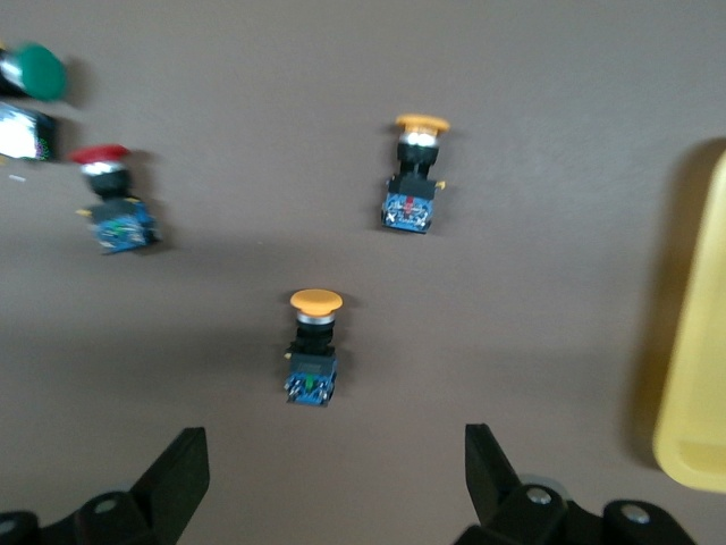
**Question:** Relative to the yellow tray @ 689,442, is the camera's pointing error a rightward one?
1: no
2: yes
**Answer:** 1

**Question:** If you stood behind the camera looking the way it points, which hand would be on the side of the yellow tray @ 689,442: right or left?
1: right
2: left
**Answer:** 1

